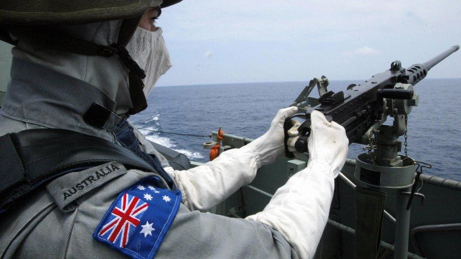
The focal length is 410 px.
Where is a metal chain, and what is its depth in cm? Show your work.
Pixel: (405, 137)
Endpoints: (405, 114), (405, 158)
Span in the image = 158 − 114 = 44 px
Physical span ≈ 14.6 cm
Distance from the camera = focal length × physical span / span in the image = 410 × 14.6 / 44 = 136.0 cm
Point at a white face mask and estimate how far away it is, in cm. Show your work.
Pixel: (149, 55)
Endpoints: (143, 29), (153, 87)
Span in the image = √((153 − 143)² + (87 − 29)²) = 59 px
Physical span ≈ 12.8 cm
Distance from the camera = focal length × physical span / span in the image = 410 × 12.8 / 59 = 88.9 cm
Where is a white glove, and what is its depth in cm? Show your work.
Pixel: (309, 190)
Endpoints: (289, 242), (334, 123)
Span in the image = √((334 − 289)² + (242 − 123)²) = 127 px
Physical span ≈ 25.9 cm
Distance from the camera = focal length × physical span / span in the image = 410 × 25.9 / 127 = 83.6 cm
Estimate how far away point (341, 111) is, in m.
1.172
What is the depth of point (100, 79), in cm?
74.4
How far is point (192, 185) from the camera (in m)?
1.119
